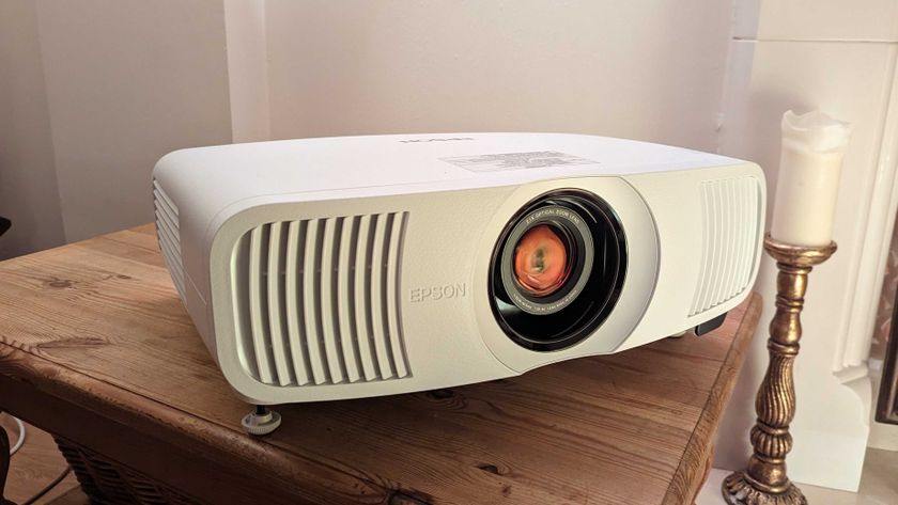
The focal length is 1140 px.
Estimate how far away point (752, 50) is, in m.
1.385
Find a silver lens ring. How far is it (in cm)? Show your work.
Position in the image: (578, 253)
Edge pixels: (529, 313), (569, 208)
Size in pixels = √((569 - 529)² + (313 - 208)²) = 112 px
True size ≈ 10.1 cm
Depth = focal length · true size / size in pixels = 1140 · 10.1 / 112 = 102.8 cm
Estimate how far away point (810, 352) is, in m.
1.459
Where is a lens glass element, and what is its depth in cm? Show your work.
Position in the image: (541, 261)
Edge pixels: (541, 296), (542, 224)
Size in pixels = √((542 - 541)² + (296 - 224)²) = 72 px
True size ≈ 6.5 cm
Depth = focal length · true size / size in pixels = 1140 · 6.5 / 72 = 102.9 cm
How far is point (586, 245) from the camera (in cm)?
104.5
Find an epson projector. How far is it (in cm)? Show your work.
Position in the image: (448, 253)
Edge pixels: (170, 270), (760, 236)
Size in pixels = √((760 - 170)² + (270 - 236)²) = 591 px
True size ≈ 50.5 cm
Depth = focal length · true size / size in pixels = 1140 · 50.5 / 591 = 97.4 cm
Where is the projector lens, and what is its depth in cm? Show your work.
Position in the image: (558, 270)
Edge pixels: (524, 345), (590, 193)
Size in pixels = √((590 - 524)² + (345 - 193)²) = 166 px
True size ≈ 15.0 cm
Depth = focal length · true size / size in pixels = 1140 · 15.0 / 166 = 103.0 cm
